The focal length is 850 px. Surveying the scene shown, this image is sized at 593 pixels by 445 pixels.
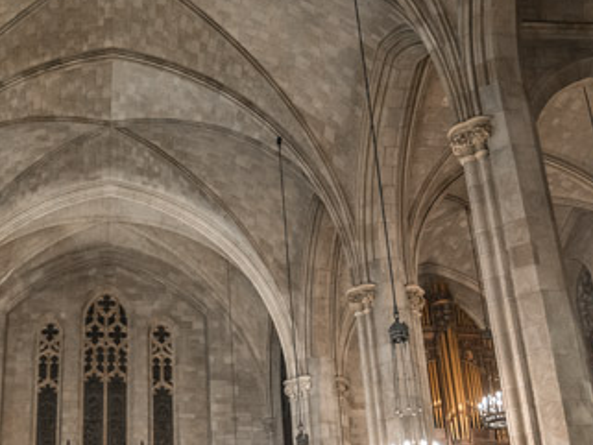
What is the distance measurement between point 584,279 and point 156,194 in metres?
10.7

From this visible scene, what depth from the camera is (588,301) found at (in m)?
21.9

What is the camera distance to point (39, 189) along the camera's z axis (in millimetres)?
22316

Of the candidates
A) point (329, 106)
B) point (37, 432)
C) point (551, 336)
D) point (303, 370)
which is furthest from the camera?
point (37, 432)

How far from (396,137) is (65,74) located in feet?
24.8

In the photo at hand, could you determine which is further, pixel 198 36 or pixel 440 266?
pixel 440 266

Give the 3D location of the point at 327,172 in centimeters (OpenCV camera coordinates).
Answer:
(56, -99, 1849)

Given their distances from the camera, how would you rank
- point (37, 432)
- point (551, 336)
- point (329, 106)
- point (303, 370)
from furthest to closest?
1. point (37, 432)
2. point (303, 370)
3. point (329, 106)
4. point (551, 336)

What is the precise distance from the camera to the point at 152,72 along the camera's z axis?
19729mm

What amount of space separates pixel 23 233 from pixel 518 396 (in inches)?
678

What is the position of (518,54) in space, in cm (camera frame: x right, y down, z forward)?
(286, -220, 1278)

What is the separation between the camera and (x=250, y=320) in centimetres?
2846

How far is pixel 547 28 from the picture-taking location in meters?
14.0

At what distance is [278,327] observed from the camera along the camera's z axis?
22732 millimetres

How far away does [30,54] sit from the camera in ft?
59.5

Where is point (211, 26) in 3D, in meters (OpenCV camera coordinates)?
(-1.80, -3.95, 17.95)

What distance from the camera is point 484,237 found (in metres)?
11.5

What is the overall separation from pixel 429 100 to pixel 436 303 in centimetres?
767

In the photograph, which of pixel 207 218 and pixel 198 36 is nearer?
pixel 198 36

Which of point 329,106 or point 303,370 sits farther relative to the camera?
point 303,370

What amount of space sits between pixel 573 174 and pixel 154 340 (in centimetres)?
1509

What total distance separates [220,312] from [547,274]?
19402 millimetres

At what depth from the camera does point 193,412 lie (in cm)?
2823
